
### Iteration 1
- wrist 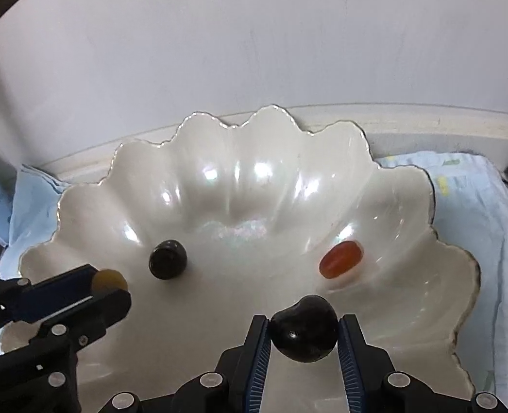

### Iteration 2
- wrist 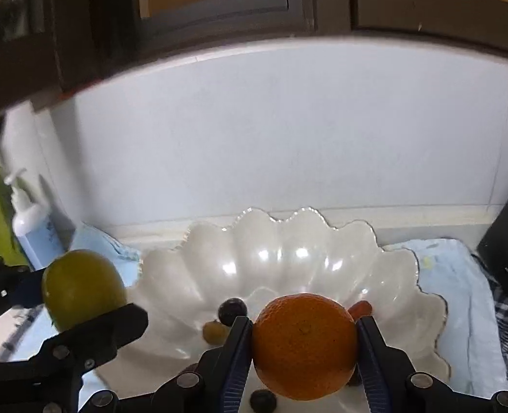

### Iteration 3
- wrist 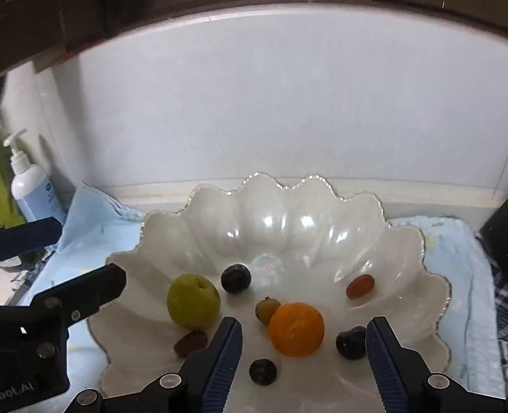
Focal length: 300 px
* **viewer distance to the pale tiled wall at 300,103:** 281mm.
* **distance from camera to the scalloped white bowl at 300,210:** 309mm.
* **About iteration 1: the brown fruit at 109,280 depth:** 145mm.
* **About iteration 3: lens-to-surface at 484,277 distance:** 227mm.
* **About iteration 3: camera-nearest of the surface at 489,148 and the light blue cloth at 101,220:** The surface at 489,148.
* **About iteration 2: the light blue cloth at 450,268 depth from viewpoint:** 252mm.
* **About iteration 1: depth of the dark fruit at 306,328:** 102mm.
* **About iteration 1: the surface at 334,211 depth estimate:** 191mm.
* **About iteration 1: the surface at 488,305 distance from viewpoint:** 140mm.
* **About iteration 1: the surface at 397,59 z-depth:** 188mm.
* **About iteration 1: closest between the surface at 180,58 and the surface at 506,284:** The surface at 506,284.
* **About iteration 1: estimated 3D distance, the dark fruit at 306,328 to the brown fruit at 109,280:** 107mm.
